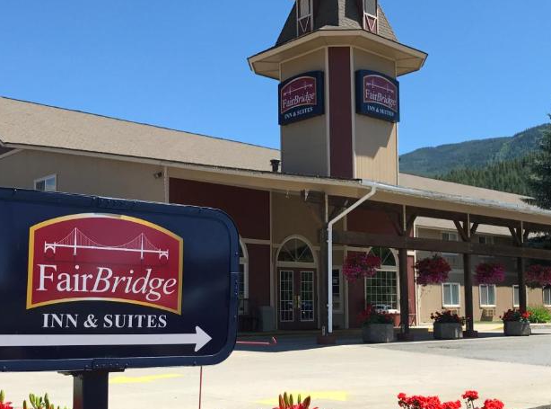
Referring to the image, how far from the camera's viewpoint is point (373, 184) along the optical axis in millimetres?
18389

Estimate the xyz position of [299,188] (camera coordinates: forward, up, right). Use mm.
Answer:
(18343, 403, 613)

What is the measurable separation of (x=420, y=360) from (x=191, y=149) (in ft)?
50.6

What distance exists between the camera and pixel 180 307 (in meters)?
3.70

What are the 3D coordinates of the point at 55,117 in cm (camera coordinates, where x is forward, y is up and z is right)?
(2726, 318, -810)

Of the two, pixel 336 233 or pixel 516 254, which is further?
pixel 516 254

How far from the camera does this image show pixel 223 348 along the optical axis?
3741 mm

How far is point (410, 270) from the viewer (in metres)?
28.5

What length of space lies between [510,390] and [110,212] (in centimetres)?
738

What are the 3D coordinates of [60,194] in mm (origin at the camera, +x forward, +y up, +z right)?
(3426, 43, -1002)

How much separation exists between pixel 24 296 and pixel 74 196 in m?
0.50

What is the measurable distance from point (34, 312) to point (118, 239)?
0.52 meters

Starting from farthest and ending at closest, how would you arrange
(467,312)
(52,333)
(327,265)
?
(467,312)
(327,265)
(52,333)

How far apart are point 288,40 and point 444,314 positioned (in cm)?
1020

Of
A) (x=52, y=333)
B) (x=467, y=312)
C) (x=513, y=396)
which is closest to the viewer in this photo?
(x=52, y=333)

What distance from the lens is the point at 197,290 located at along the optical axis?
3.77 m

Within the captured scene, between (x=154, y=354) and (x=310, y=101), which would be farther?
(x=310, y=101)

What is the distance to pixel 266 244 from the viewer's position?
2398 centimetres

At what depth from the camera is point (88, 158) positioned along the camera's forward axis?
70.1 feet

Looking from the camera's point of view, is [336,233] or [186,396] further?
[336,233]

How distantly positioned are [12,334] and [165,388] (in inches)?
277

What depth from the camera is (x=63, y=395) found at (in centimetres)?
972

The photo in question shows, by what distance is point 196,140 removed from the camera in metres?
29.7
